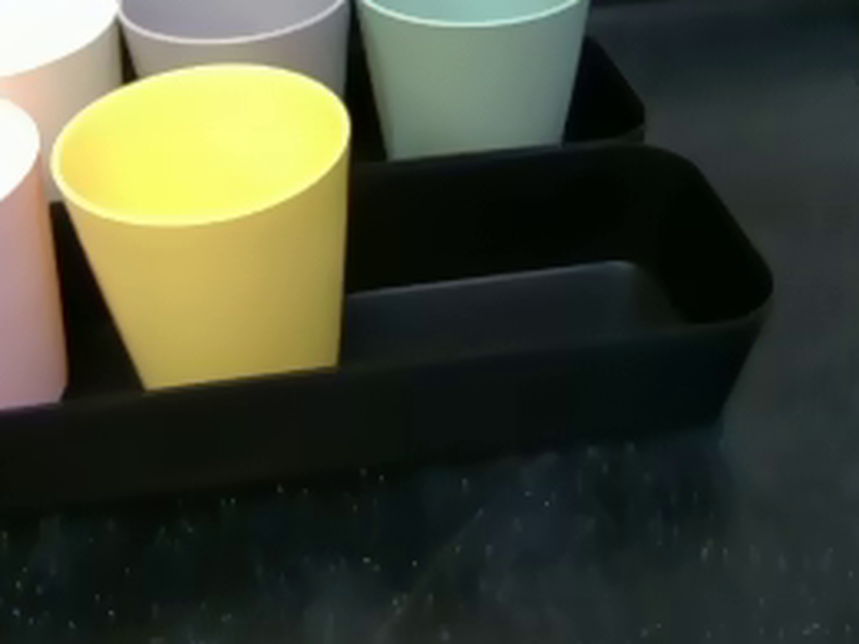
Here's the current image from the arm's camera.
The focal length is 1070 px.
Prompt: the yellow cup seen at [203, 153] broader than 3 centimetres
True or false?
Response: True.

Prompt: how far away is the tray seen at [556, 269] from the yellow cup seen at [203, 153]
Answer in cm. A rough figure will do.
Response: 13

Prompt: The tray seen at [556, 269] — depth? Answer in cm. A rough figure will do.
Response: 36

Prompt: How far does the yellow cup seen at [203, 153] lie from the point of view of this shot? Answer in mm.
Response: 317

